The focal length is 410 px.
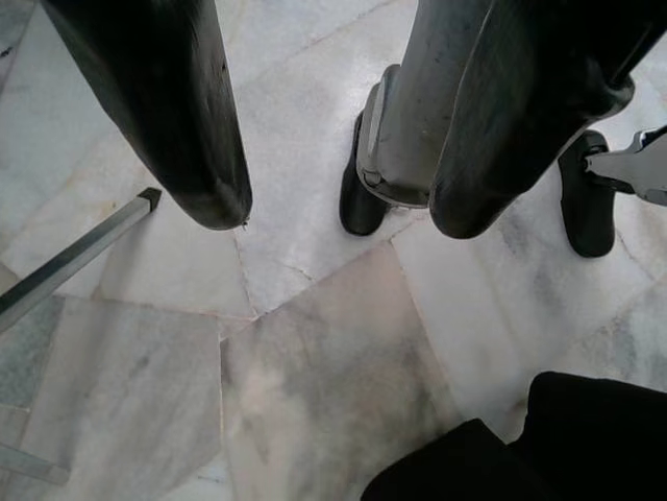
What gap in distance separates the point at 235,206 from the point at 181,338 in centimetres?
55.6

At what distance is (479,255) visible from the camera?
0.616 metres

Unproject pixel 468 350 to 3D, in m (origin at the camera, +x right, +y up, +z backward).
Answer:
(0.195, -0.133, -0.600)

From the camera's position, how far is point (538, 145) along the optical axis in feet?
0.224

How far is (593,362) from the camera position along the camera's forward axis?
23.65 inches

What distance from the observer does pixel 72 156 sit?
61.2cm

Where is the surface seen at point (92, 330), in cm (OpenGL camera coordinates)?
(-34.6, -10.4, -59.3)

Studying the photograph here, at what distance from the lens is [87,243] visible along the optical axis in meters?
0.474

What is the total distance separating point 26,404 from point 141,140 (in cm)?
68.8

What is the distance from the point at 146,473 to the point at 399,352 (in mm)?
394

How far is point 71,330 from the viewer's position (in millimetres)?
592

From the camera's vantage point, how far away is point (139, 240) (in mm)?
605

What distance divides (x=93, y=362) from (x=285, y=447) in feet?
0.980

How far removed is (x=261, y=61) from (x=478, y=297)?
48.2cm

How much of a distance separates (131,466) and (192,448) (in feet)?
0.285

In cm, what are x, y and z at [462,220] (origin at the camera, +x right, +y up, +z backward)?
(2.9, 0.8, -9.2)

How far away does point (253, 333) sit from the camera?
59.8cm

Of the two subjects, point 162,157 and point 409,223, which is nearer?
point 162,157

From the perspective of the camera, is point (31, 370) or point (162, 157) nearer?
point (162, 157)

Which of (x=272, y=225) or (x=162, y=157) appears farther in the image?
(x=272, y=225)

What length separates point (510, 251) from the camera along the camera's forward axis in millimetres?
618
